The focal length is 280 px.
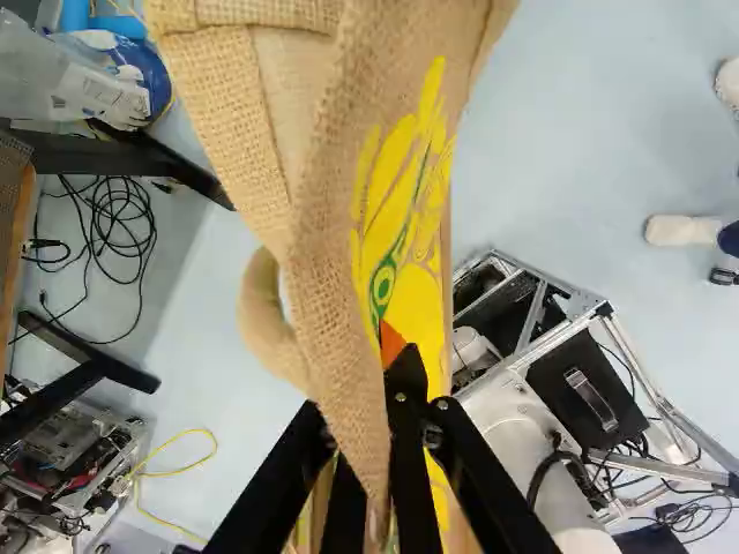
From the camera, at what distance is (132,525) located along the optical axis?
60.14 inches

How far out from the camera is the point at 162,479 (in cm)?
138.4

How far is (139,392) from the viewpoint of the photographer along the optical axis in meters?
1.201

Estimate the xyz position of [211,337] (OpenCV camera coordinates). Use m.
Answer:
(-0.684, 0.204, 1.113)

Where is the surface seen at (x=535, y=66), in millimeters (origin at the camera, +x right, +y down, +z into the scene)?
(458, -656, 803)

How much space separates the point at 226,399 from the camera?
1.212 m

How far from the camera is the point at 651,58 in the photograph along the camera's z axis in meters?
0.780

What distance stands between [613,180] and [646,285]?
1.379 ft

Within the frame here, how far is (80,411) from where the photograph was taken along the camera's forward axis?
112.3cm

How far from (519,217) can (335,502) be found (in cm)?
102.8

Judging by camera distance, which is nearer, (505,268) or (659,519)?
(505,268)

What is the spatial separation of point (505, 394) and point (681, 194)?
1.029m

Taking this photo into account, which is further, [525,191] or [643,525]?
[643,525]

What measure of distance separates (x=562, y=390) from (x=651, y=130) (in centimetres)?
91.9

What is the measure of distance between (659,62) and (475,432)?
1.277 meters

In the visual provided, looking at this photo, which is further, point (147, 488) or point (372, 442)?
point (147, 488)

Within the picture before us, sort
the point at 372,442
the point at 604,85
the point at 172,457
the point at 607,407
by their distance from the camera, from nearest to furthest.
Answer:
1. the point at 372,442
2. the point at 607,407
3. the point at 604,85
4. the point at 172,457

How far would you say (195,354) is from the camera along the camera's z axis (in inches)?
44.85

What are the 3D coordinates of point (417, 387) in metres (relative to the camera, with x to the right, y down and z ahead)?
(0.019, 0.051, 0.141)

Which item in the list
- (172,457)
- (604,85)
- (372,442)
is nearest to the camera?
(372,442)

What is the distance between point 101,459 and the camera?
1.033m

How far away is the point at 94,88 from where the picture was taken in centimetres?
63.5

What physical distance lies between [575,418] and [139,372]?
1546mm
